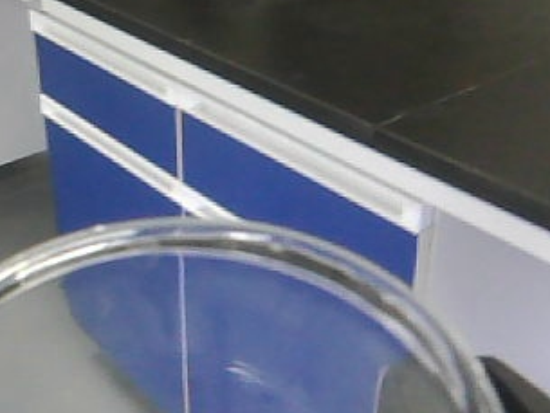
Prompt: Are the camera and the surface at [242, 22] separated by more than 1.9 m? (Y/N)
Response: N

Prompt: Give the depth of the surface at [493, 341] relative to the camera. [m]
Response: The surface at [493, 341] sits about 1.062 m away.

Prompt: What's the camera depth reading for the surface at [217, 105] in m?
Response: 1.073 m or so.

